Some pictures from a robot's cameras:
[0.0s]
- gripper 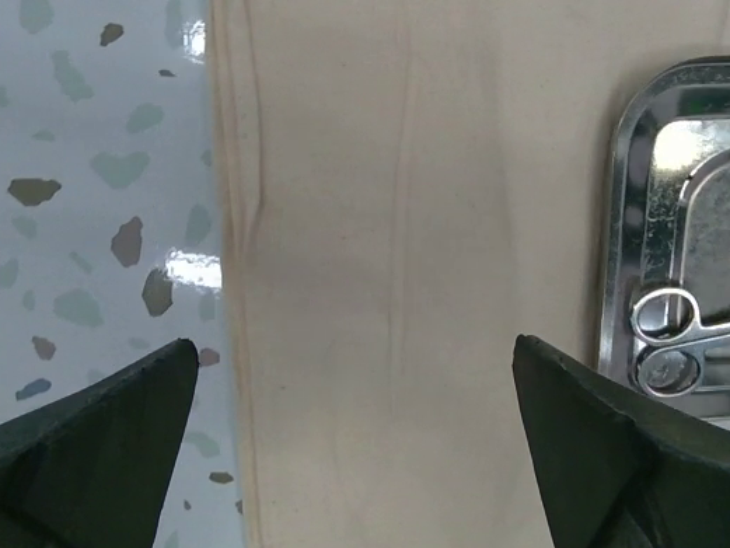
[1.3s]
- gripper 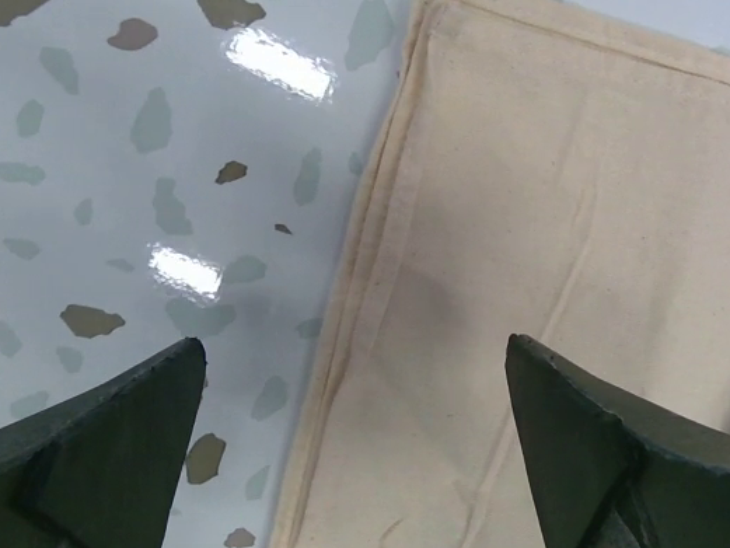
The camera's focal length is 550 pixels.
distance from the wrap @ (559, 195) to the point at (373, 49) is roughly 0.08 meters
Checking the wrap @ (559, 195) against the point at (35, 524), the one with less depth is the point at (35, 524).
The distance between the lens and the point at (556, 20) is 0.16 meters.
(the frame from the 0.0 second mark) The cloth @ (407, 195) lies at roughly 0.22 meters from the camera.
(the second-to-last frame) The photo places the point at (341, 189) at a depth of 0.22 meters.
